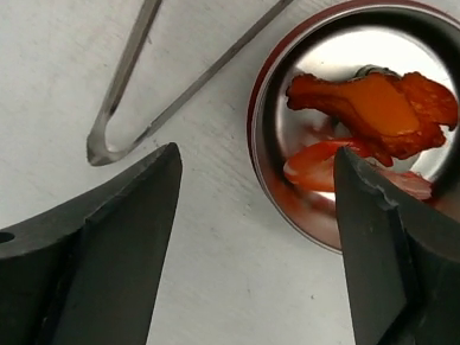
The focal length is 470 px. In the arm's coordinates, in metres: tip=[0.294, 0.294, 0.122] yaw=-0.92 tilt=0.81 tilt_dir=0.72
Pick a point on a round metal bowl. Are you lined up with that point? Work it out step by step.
Round metal bowl: at (400, 34)
Where the gripper would land, going straight down: (273, 128)
Offset right in the image ~ 0.063 m
Offset up in the image ~ 0.046 m
Image right, in the arm's axes = (cos(yaw), sin(yaw)) = (cos(-0.92), sin(-0.92)) = (0.606, -0.796)
Image up, in the arm's axes = (-sin(yaw), cos(yaw)) = (0.796, 0.606)
Move = offset right * image right + offset up * image up = 0.063 * (0.606, -0.796) + 0.046 * (0.796, 0.606) = (0.075, -0.022) m
Target = tip + move = (0.294, 0.294) + (0.075, -0.022) = (0.369, 0.272) m
Distance to move = sqrt(0.075**2 + (-0.022)**2) = 0.078 m
Lined up (within 0.02 m)? 0.078 >= 0.02, so no
